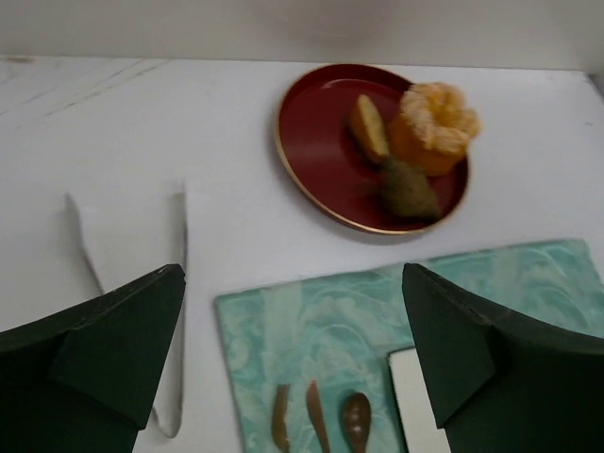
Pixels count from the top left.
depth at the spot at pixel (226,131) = 512 mm
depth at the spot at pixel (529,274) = 520 mm
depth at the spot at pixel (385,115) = 591 mm
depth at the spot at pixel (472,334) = 88 mm
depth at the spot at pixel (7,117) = 449 mm
